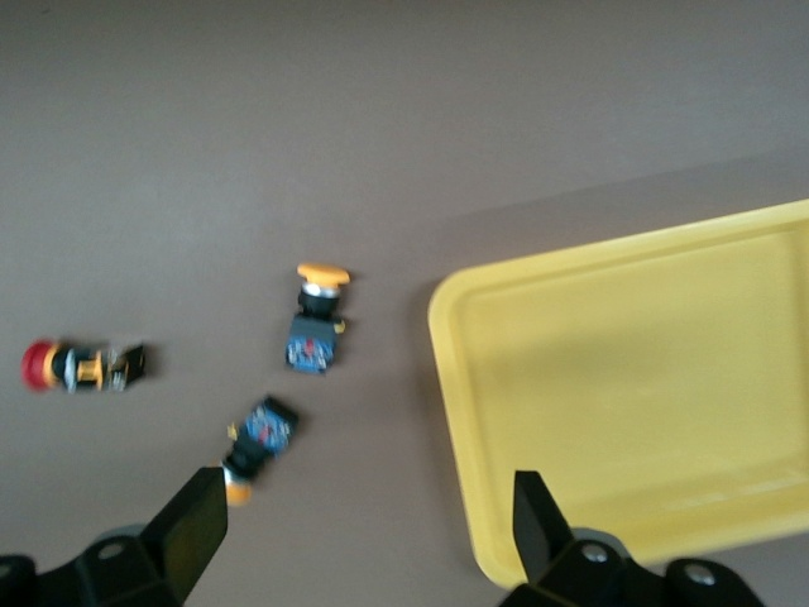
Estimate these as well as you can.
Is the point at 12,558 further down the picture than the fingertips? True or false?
true

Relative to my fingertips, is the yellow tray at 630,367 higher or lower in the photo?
higher

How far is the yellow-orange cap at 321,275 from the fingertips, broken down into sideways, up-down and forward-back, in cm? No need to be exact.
5 cm left / 6 cm up / 20 cm forward

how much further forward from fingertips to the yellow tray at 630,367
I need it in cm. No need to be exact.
23 cm

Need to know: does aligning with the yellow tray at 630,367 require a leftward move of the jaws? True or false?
false

